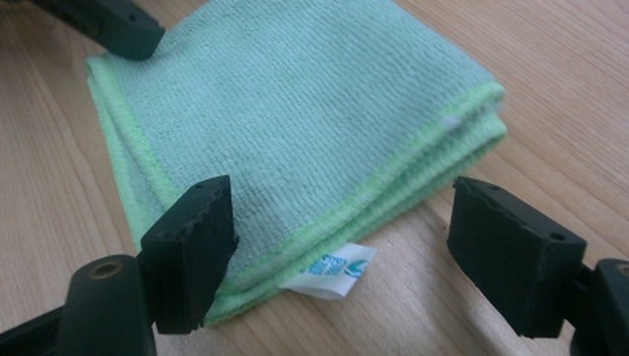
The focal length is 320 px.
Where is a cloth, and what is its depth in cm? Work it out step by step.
Pixel: (297, 111)
Edge pixels: (126, 211), (421, 25)
Apparent size = √((421 − 126)² + (211 − 25)²) = 349 px
Physical size ≈ 10.8 cm
Distance from the camera = focal length × physical size ÷ apparent size = 320 × 10.8 ÷ 349 = 9.9 cm
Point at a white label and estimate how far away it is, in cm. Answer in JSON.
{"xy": [331, 270], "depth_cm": 8.8}
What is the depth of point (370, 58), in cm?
10.3
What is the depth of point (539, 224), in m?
0.064
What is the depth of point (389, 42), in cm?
10.0
